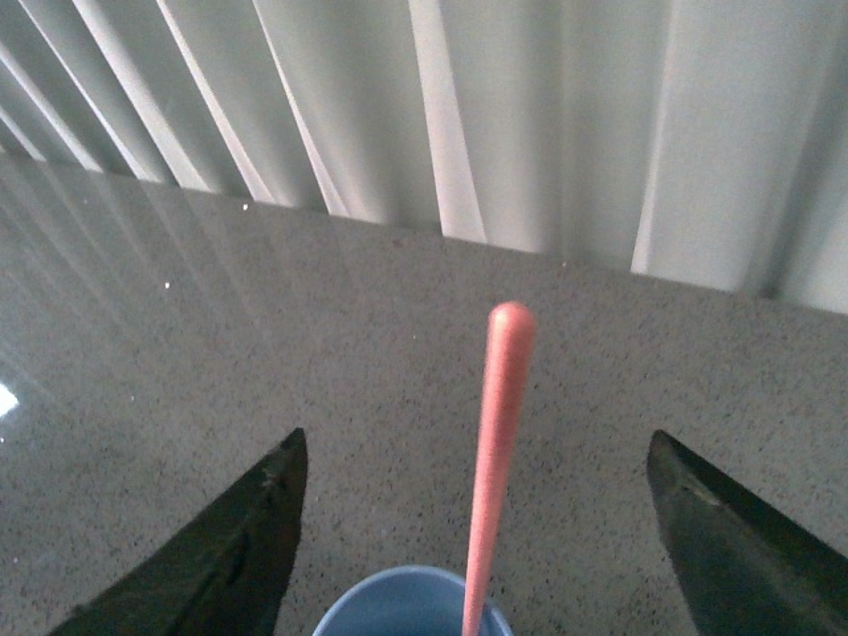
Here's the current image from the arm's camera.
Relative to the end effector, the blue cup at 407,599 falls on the left.
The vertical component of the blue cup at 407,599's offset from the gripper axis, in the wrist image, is thirteen centimetres down.
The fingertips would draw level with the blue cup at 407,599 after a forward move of five centimetres.
